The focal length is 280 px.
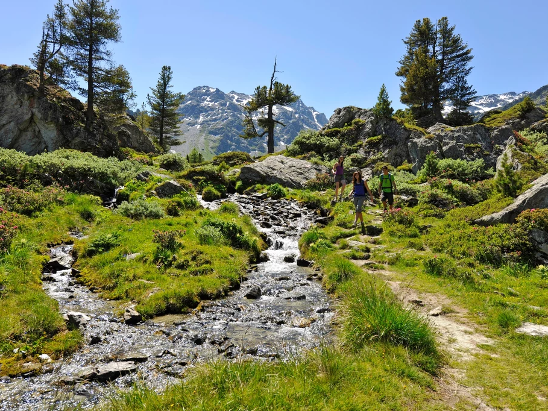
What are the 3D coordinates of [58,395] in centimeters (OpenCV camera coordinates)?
(-394, 346, 508)

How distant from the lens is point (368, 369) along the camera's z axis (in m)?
5.21

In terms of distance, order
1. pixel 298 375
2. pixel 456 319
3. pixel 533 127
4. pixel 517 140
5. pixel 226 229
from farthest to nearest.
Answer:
pixel 533 127 > pixel 517 140 > pixel 226 229 > pixel 456 319 > pixel 298 375

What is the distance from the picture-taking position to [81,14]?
116 feet

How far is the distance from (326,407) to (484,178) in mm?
26834

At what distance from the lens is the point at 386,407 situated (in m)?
4.37

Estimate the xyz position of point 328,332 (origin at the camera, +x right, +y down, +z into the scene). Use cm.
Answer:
(144, 340, 762)

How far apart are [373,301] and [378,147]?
101ft

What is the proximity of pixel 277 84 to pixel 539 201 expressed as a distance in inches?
1685

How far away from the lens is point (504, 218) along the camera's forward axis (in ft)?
41.0

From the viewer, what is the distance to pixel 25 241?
11397mm

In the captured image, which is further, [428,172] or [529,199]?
[428,172]

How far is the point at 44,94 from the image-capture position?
30.7m

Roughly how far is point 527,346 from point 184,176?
2731cm

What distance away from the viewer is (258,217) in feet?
68.9

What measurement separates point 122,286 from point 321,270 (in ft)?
25.9

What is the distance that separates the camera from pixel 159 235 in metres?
12.6

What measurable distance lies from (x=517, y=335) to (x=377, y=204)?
15576mm

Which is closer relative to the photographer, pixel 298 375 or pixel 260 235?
pixel 298 375

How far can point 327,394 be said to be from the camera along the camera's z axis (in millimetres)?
4464

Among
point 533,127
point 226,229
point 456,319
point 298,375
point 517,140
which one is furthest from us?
point 533,127

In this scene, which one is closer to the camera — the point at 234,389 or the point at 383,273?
the point at 234,389

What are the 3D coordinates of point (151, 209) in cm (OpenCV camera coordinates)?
(-772, 25, 1759)
